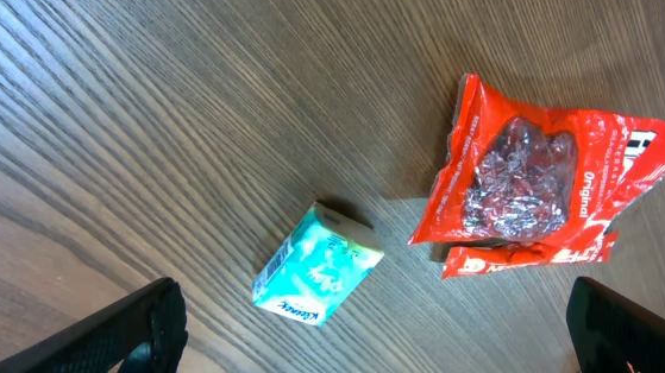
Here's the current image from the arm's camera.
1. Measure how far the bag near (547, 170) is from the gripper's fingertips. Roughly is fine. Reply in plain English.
About 0.17 m straight-line.
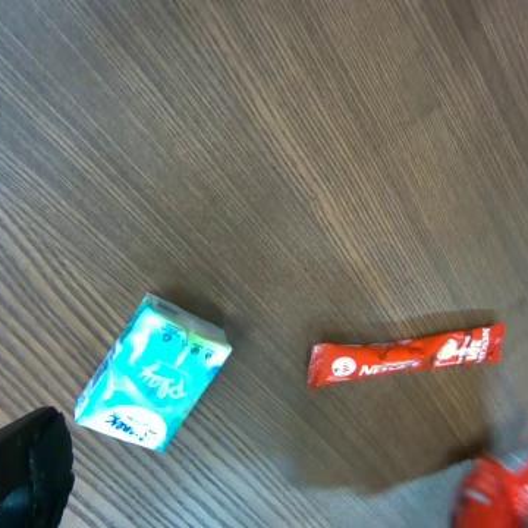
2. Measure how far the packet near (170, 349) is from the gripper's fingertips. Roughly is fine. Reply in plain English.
About 0.16 m straight-line.
